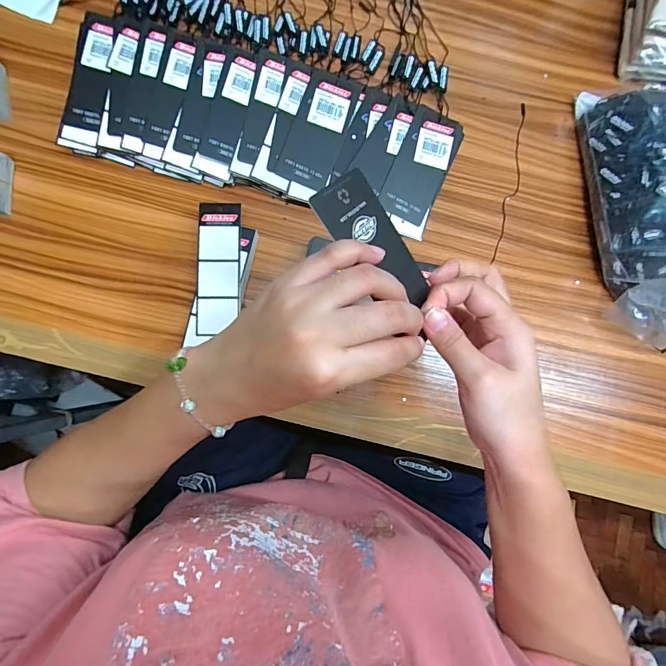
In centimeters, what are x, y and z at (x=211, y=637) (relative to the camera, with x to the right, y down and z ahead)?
(-6.0, 15.1, 19.9)

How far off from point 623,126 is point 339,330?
370 mm

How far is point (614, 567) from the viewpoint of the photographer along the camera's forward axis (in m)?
1.24

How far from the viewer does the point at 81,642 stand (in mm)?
188

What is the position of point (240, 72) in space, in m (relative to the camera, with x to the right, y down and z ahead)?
(-0.086, -0.241, 0.369)

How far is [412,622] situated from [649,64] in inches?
20.77

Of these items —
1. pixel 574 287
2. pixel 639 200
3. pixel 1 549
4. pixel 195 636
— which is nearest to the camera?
pixel 195 636

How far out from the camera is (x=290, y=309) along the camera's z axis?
192mm

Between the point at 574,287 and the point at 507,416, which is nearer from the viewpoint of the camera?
the point at 507,416

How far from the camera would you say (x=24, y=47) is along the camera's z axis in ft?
1.29

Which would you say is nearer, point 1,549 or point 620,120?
point 1,549

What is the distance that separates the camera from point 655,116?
1.170 feet

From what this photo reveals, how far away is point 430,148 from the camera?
387mm

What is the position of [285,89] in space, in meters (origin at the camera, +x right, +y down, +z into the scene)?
(-0.045, -0.228, 0.374)

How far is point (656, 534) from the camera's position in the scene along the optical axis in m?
1.25

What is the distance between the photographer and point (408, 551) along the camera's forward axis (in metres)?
0.27

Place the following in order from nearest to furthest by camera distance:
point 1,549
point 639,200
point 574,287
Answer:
point 1,549, point 639,200, point 574,287

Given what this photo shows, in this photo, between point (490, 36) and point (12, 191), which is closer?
point (12, 191)

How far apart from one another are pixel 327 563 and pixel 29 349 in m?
0.32

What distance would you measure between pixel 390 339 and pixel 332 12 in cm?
38.8

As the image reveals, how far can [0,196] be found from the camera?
36.0 centimetres

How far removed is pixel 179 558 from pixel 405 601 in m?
0.13

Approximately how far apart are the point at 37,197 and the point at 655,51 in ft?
1.96
